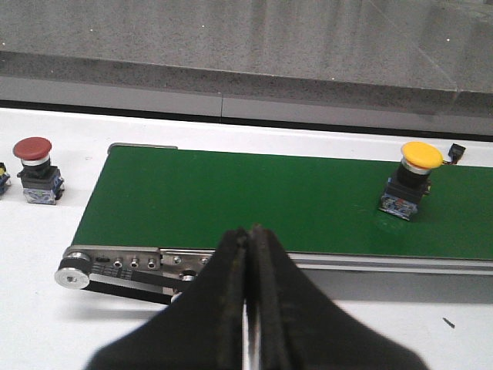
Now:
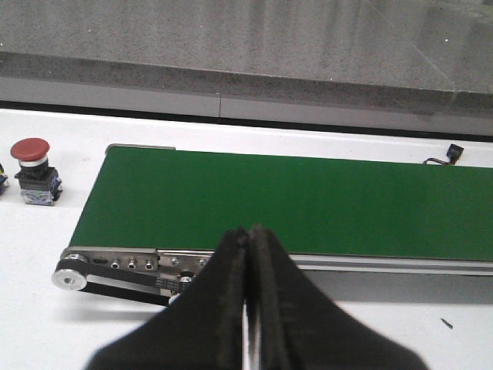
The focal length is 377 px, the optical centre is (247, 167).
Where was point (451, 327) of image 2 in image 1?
[453, 327]
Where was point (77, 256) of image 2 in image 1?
[80, 254]
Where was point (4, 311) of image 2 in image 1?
[6, 310]
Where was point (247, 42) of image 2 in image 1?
[249, 42]
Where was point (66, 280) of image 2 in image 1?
[69, 279]
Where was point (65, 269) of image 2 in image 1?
[68, 267]
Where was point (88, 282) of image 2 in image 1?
[90, 281]
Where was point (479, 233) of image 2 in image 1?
[481, 233]
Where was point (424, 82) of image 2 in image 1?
[426, 82]
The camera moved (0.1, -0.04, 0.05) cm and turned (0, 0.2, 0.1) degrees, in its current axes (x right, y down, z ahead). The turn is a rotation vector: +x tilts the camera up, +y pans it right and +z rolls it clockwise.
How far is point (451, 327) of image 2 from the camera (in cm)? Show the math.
Same point in image 1: (453, 327)
Lens distortion: small
Corrected for the turn = (453, 327) rotated by (0, -0.2, -0.1) degrees = (452, 326)
Parallax in x = 452 - 451 = 1 px, too small to triangulate
Estimated depth ≈ 38.3 cm
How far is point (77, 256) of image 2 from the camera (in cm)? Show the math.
Same point in image 1: (80, 254)
Lens distortion: small
Corrected for the turn = (80, 254) rotated by (0, -0.2, -0.1) degrees = (79, 254)
Parallax in x = 79 - 77 = 2 px, too small to triangulate
Estimated depth ≈ 32.0 cm
